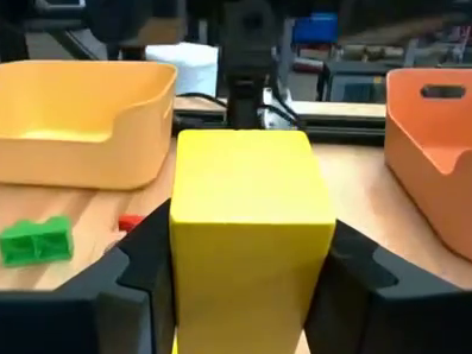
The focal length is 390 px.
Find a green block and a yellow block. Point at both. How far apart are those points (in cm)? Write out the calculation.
Green block: pixel (35, 244), depth ≈ 36.2 cm
Yellow block: pixel (251, 214), depth ≈ 7.2 cm
Gap in the image plane ≈ 18.1 cm
Depth gap = 36.2 − 7.2 = 29.0 cm
Distance = √(gap in the image plane² + depth gap²) = √(18.1² + 29.0²) = 34.2 cm
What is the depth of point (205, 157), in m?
0.085
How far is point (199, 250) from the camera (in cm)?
7.5
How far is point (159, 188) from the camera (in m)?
0.483
